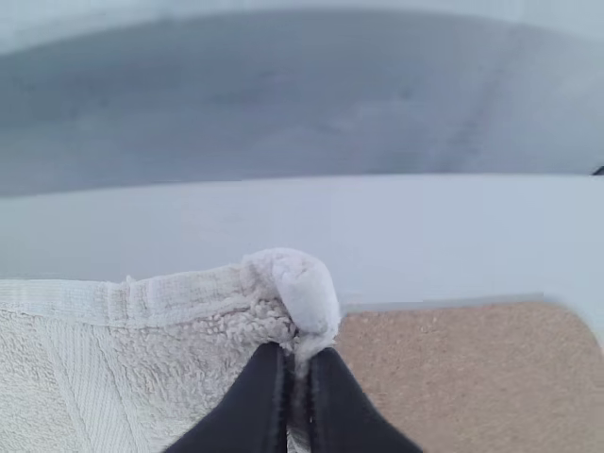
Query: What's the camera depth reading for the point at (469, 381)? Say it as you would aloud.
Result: Nineteen centimetres.
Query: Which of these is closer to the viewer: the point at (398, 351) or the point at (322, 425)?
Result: The point at (322, 425).
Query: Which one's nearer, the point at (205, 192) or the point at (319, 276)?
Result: The point at (319, 276).
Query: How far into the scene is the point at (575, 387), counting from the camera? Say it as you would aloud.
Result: Nineteen centimetres.
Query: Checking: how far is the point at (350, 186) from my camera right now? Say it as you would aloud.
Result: Twenty-one centimetres.
